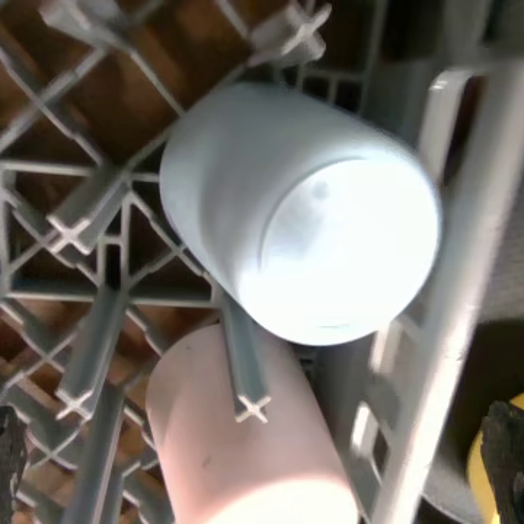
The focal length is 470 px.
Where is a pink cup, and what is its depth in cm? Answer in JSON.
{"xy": [242, 437], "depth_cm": 15.4}
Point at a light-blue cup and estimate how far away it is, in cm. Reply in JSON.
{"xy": [300, 219], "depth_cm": 11.0}
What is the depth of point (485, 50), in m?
0.124
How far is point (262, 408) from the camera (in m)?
0.153
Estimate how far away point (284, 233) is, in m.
0.111
